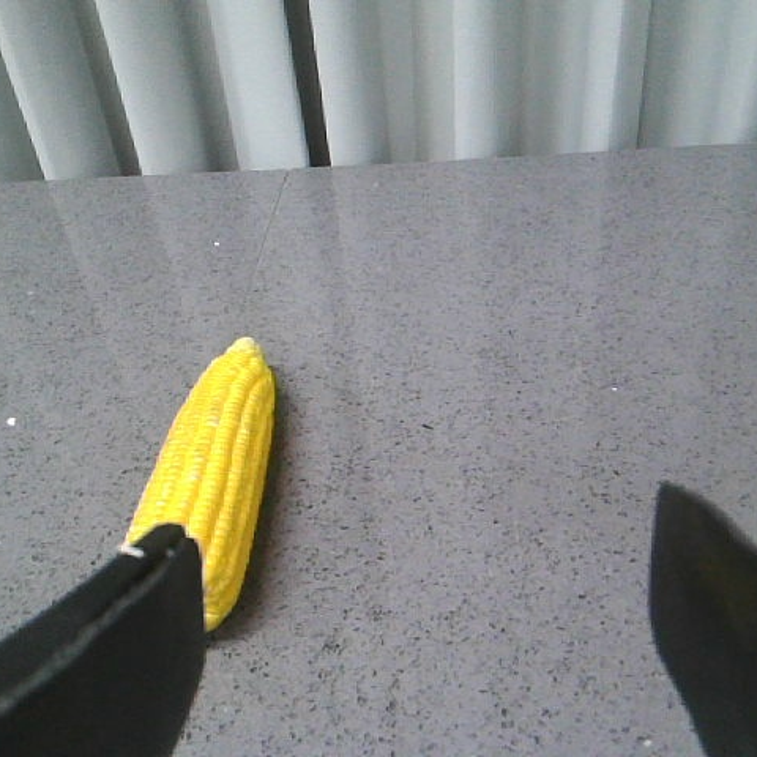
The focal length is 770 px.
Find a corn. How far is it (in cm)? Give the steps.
Location: (205, 484)
Endpoints: (158, 461), (261, 495)
Size in the image = √((261 - 158)² + (495 - 461)²) = 108 px
Real size ≈ 4.7 cm
Distance = focal length × real size / size in the image = 770 × 4.7 / 108 = 33.5 cm
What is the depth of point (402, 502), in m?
0.37
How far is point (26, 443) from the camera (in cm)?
42.0
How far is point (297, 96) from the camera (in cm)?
68.8
